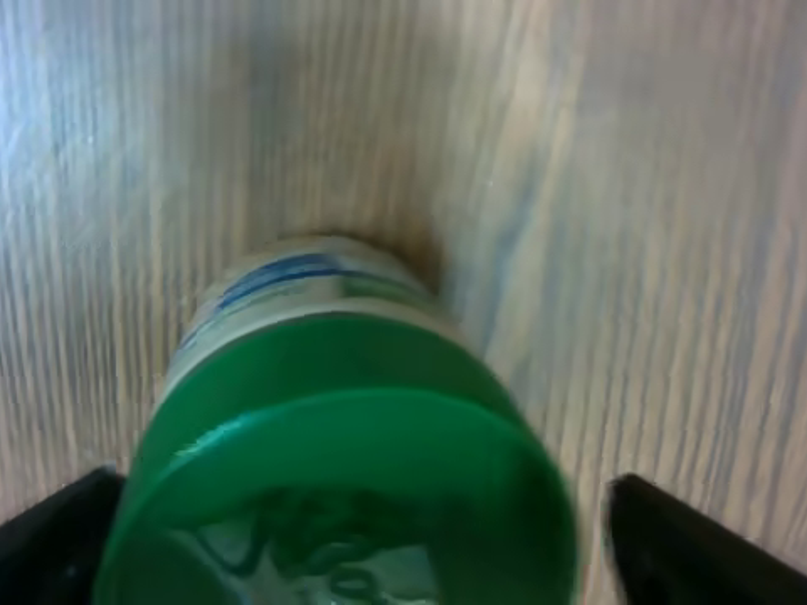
> What planar move lines the claw up with the green lid seen at 343,419, no forward motion in centimetres?
left 0.4; up 3.0
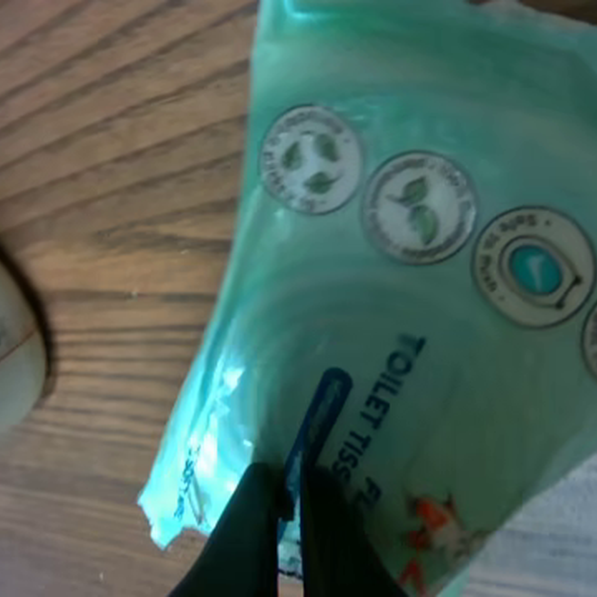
> What planar move lines the claw up with the teal packet seen at 445,365, no forward motion in centimetres?
right 2.0; up 3.1
